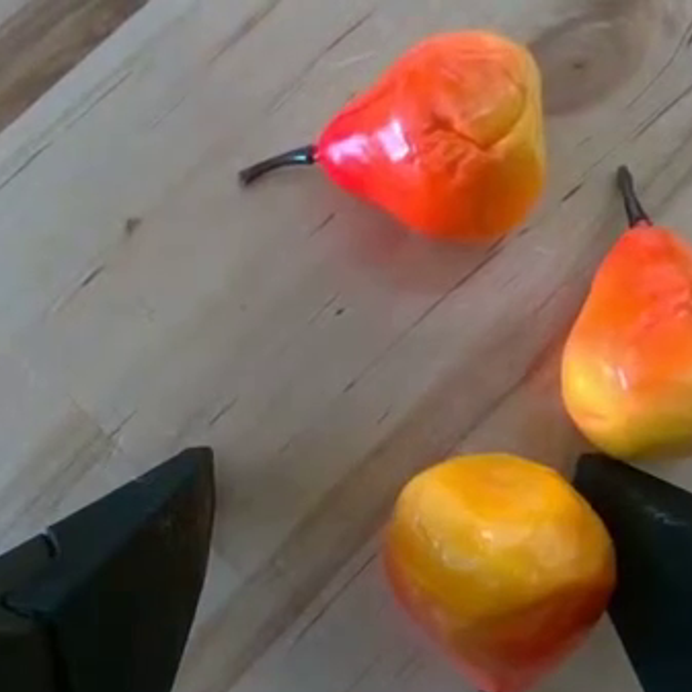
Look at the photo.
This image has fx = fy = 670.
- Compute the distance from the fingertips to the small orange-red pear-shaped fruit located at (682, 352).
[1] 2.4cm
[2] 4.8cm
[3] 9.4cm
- [2] 4.8cm
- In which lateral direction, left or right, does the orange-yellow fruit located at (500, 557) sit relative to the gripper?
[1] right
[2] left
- [1] right
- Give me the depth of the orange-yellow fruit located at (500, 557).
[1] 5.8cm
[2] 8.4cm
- [2] 8.4cm
